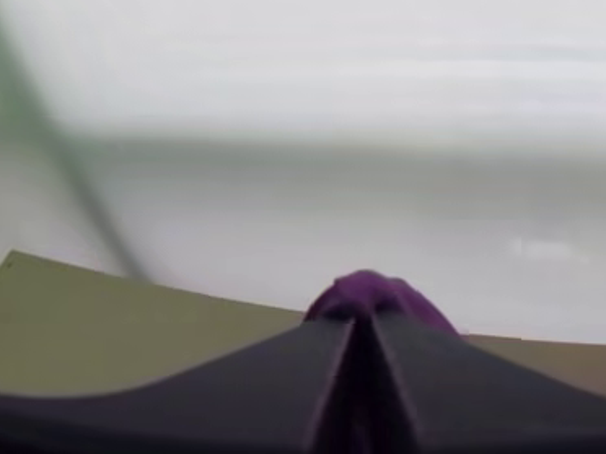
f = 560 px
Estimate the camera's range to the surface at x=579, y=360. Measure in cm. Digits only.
44.3

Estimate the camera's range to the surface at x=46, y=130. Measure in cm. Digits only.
64.2

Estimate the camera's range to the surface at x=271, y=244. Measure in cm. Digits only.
65.3

